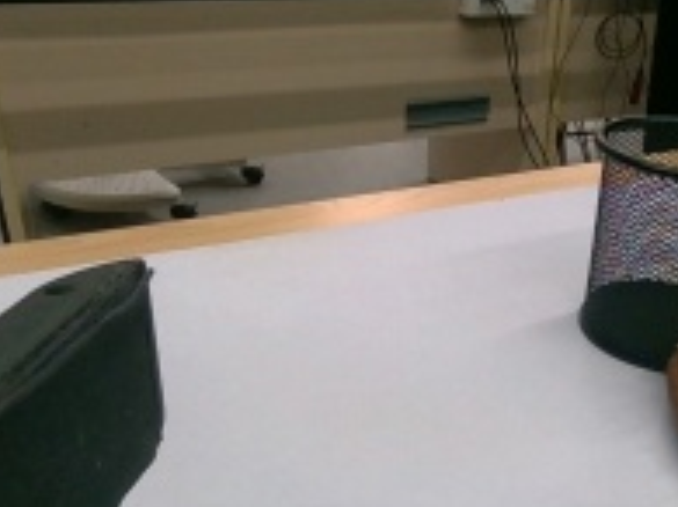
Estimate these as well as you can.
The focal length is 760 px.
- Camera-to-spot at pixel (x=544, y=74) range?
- around 1.718 m
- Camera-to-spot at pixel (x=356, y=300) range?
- around 0.401 m
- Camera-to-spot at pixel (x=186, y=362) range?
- around 0.353 m
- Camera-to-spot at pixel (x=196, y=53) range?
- around 1.453 m
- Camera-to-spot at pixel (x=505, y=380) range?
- around 0.331 m
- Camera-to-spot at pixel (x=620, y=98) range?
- around 1.821 m
